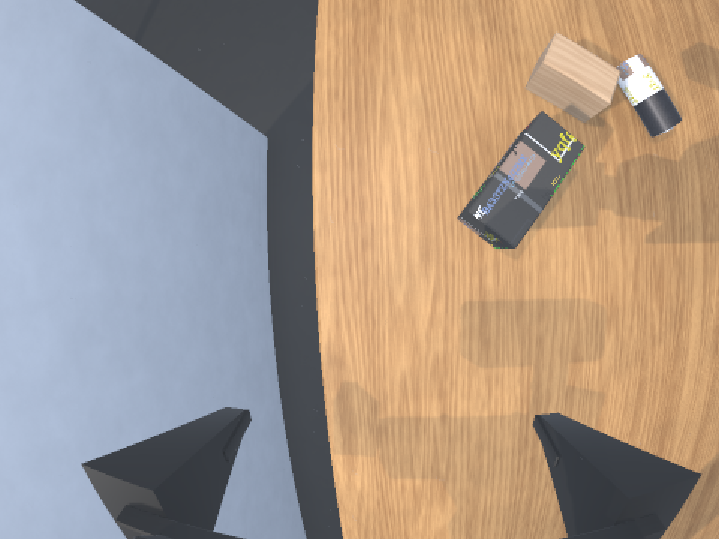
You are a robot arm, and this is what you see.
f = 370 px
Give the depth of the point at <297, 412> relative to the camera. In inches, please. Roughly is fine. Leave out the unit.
42
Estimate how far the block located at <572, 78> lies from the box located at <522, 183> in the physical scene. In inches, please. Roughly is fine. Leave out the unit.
3
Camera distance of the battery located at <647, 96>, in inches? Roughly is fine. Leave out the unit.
6
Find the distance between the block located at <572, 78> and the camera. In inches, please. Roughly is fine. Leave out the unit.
6
